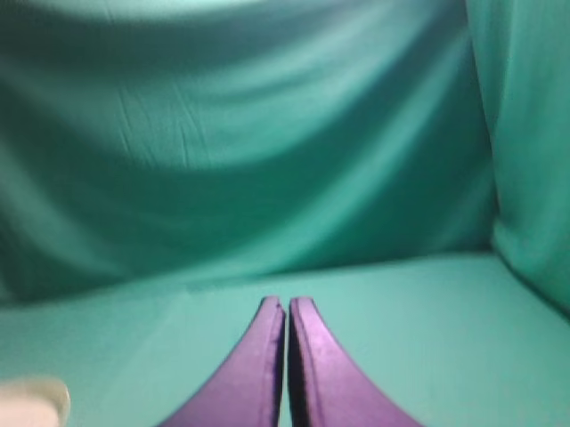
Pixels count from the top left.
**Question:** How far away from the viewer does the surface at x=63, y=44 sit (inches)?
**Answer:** 26.0 inches

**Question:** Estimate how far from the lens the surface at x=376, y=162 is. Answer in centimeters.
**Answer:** 65.8 centimeters

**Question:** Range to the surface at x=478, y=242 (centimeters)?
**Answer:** 66.5 centimeters

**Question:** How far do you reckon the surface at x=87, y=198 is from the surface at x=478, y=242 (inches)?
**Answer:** 24.9 inches

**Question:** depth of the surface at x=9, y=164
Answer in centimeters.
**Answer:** 73.5 centimeters

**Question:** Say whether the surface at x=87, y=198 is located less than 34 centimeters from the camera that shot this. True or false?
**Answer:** false

